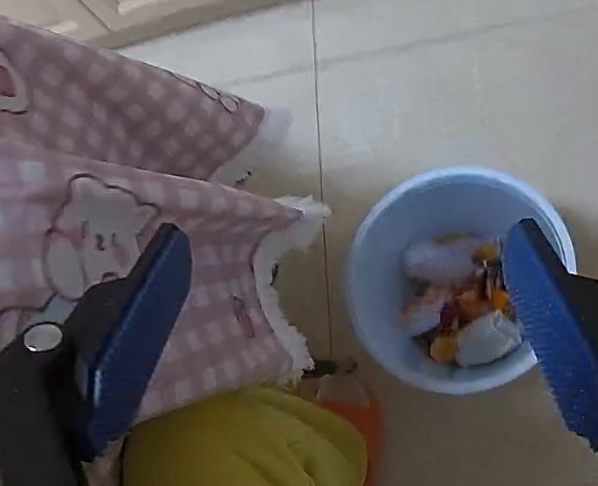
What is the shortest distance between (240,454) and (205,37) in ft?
3.07

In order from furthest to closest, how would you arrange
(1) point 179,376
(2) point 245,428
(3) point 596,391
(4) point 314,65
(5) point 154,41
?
(5) point 154,41, (4) point 314,65, (2) point 245,428, (1) point 179,376, (3) point 596,391

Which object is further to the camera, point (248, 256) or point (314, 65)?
point (314, 65)

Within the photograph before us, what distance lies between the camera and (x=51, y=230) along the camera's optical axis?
0.23 meters

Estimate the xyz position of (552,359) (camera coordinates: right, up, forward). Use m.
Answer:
(0.045, -0.024, 0.091)

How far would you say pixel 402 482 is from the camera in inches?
29.93

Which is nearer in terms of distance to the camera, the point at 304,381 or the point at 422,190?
the point at 422,190

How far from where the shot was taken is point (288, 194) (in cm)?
93.5

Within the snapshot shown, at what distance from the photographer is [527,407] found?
72.3 centimetres

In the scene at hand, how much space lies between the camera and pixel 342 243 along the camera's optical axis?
883mm

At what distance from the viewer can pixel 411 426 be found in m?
0.78

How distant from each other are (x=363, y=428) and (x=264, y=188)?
0.45 m

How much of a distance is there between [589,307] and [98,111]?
35.3 centimetres

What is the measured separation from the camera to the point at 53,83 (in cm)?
32.9

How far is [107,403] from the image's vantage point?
0.265 feet

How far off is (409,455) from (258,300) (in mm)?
509

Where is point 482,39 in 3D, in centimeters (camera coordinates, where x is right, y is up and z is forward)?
(32.5, 35.0, 86.4)

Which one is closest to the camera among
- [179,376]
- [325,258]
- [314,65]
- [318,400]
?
[179,376]

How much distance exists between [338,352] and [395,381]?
0.332ft

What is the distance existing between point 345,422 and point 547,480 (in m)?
0.34

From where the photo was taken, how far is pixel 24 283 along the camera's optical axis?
0.21 meters

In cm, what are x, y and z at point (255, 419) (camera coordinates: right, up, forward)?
(-3.4, -13.7, 39.9)

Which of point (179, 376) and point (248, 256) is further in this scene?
point (248, 256)
